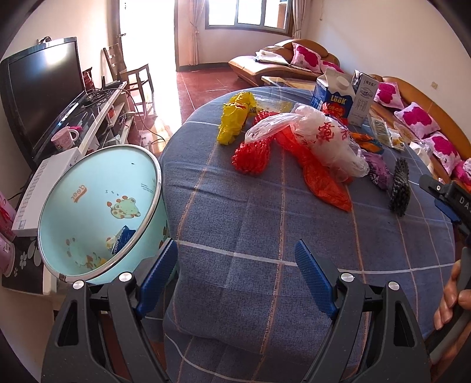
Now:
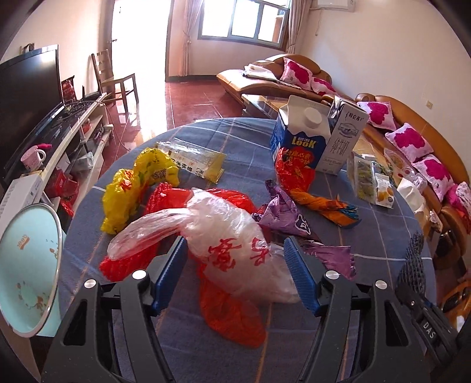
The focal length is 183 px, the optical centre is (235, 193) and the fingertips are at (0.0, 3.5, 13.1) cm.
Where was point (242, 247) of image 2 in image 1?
[335, 126]
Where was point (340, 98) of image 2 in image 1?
[358, 71]
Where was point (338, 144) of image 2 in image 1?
[360, 102]
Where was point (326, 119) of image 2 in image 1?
[351, 85]
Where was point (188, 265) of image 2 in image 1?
[288, 162]
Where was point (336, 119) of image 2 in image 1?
[358, 85]
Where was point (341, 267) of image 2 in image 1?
[380, 166]
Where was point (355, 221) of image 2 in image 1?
[380, 149]
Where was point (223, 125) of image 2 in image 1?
[274, 90]
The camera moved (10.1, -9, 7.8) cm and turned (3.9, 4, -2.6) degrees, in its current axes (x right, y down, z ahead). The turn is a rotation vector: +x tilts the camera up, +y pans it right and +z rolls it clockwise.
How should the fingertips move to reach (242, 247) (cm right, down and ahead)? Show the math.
Same point in image 1: (335, 126)
Lens distortion: too large to triangulate
Depth by eye ~ 10.7 cm
Right of the camera = (x - centre x) * depth / focal length = (242 - 235) * 10.7 / 183 = 0.4 cm
Down from the camera = (y - centre y) * depth / focal length = (247 - 193) * 10.7 / 183 = 3.2 cm
From the fingertips = (right, down, depth) - fingertips = (0.4, 3.2, 10.7) - (0.0, 3.5, 13.1) = (0.4, -0.3, -2.4) cm
Between the fingers? yes
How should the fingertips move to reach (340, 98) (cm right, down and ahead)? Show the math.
Same point in image 1: (358, 71)
Lens distortion: too large to triangulate
Depth by eye ~ 21.5 cm
Right of the camera ~ 15.8 cm
Down from the camera ~ -14.4 cm
From the fingertips = (right, down, depth) - fingertips = (15.8, -14.4, 21.5) - (0.0, 3.5, 13.1) = (15.8, -17.9, 8.4) cm
Between the fingers? no
